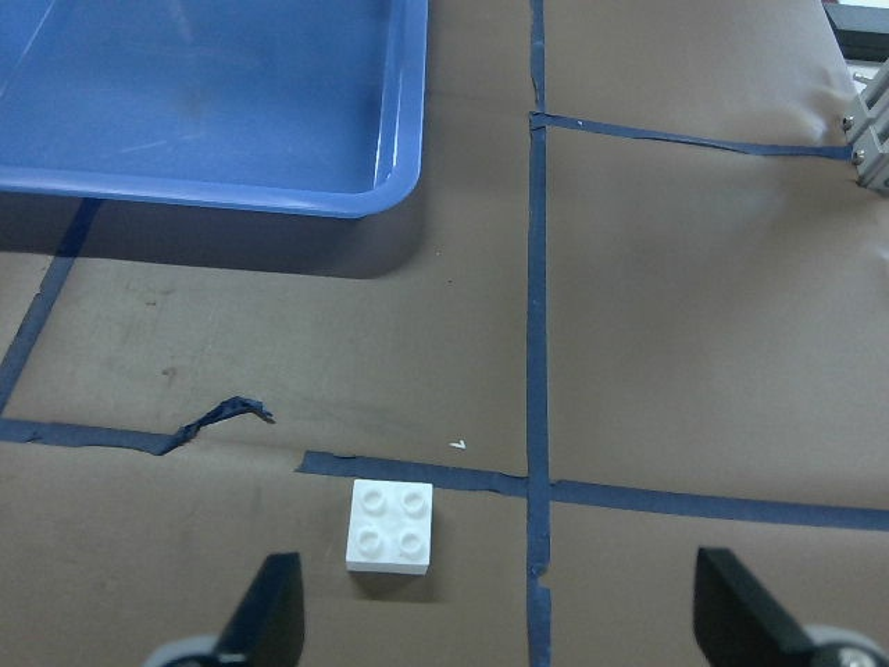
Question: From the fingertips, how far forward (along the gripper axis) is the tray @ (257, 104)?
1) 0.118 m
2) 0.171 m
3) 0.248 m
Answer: 3

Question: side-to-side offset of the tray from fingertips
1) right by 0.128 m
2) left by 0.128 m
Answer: 2

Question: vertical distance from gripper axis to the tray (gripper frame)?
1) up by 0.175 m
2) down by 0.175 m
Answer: 1

